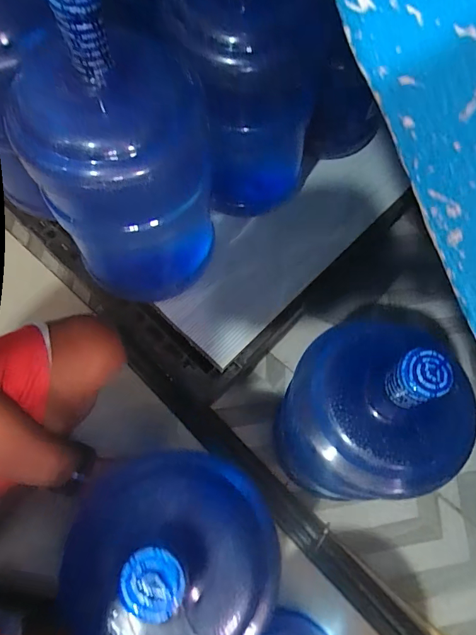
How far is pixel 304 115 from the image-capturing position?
0.70 metres

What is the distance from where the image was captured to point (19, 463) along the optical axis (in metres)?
0.50

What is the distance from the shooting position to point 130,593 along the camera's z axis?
13.49 inches

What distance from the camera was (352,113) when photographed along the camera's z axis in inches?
33.10

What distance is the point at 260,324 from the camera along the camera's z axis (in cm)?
77.9

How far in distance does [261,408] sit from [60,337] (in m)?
0.47

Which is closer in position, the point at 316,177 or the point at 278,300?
the point at 278,300

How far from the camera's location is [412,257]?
1.03 metres

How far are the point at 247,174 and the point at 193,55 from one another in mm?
233

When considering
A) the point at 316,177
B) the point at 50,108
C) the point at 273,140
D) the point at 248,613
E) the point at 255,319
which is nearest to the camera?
the point at 248,613

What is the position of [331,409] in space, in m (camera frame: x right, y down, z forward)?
(0.121, 0.119, 0.520)

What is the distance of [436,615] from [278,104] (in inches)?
36.57

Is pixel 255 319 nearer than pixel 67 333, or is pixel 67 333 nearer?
pixel 67 333

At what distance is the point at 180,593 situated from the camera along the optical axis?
344 mm

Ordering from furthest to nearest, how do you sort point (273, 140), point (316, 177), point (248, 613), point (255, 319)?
point (316, 177), point (255, 319), point (273, 140), point (248, 613)

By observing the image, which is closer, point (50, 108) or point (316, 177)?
point (50, 108)

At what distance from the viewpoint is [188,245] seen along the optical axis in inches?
29.67

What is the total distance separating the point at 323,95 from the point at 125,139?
0.49 meters

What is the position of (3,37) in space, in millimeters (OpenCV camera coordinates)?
(-317, -379, 569)

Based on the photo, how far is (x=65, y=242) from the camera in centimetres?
84.3

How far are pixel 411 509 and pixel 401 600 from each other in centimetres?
16.0

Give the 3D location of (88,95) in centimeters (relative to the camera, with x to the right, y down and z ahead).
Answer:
(-17.7, -26.4, 49.6)

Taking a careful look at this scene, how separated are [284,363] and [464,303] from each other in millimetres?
820
